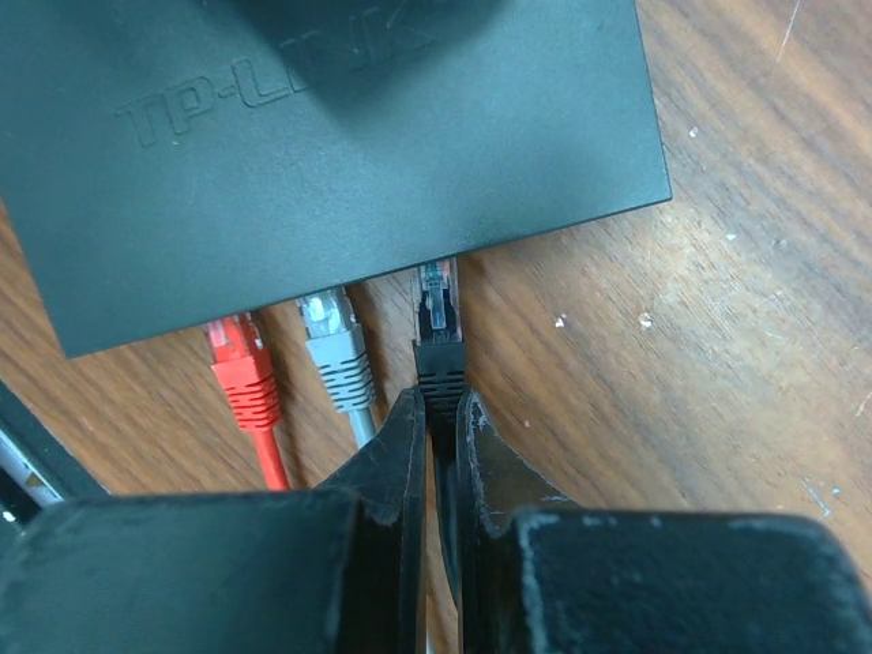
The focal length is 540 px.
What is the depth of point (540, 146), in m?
0.111
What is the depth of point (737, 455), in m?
0.143
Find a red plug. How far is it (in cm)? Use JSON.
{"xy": [243, 367], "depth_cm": 14.5}
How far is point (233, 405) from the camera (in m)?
0.149
